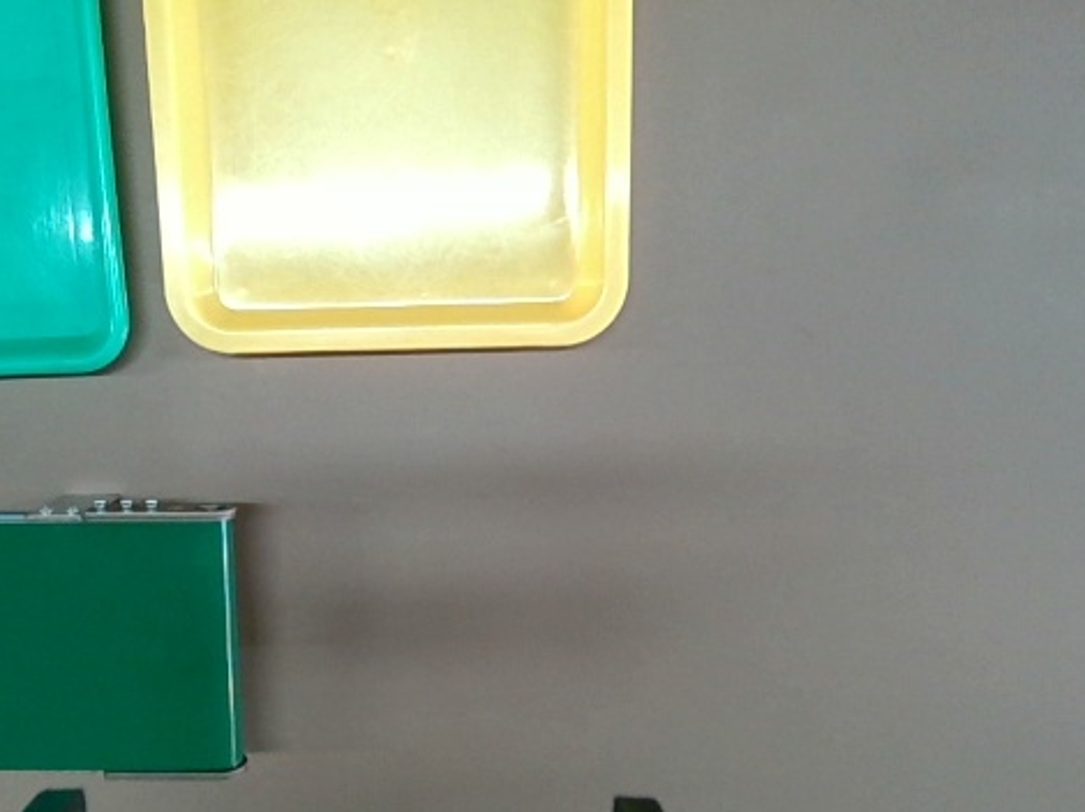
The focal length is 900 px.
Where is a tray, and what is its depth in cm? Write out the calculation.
Location: (393, 114)
Edges: (155, 144), (629, 144)
Span in the image = 629 - 155 = 474 px
True span ≈ 26.4 cm
Distance from the camera = focal length · true span / span in the image = 900 · 26.4 / 474 = 50.1 cm
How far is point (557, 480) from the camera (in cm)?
55.4
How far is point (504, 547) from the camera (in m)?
0.563
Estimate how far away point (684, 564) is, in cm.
56.4
